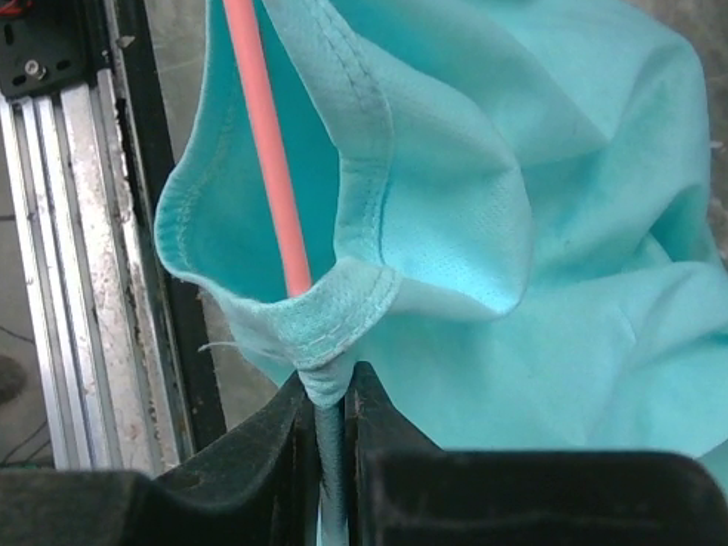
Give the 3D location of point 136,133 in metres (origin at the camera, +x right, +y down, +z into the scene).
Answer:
(-0.154, -0.094, 0.396)

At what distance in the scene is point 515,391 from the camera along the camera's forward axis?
0.241m

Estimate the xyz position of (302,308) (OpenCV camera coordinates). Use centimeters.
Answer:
(-1.1, 0.7, 10.6)

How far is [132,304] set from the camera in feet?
1.268

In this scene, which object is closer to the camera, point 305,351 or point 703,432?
point 305,351

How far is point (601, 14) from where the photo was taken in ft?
0.888

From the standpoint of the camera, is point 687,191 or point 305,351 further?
point 687,191

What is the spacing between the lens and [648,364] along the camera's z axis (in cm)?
25.5

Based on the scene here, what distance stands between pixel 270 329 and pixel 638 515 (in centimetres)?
8.3

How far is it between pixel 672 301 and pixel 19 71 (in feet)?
1.404

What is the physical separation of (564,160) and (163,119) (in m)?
0.267

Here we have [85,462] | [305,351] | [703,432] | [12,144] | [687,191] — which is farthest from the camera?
[12,144]

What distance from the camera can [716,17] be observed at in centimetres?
33.0

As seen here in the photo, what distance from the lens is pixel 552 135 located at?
242 mm

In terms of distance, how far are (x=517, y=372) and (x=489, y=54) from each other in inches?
5.03

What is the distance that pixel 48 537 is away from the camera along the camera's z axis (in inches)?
1.22

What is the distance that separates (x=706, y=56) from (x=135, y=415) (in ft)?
1.324

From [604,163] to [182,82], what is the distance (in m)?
0.273

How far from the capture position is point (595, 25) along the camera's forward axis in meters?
0.265

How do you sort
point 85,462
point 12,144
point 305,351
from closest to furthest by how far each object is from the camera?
point 305,351 → point 85,462 → point 12,144

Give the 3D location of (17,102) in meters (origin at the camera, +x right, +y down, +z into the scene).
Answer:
(-0.244, -0.119, 0.409)

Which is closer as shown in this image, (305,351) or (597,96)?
(305,351)

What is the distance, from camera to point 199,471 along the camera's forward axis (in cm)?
7.6
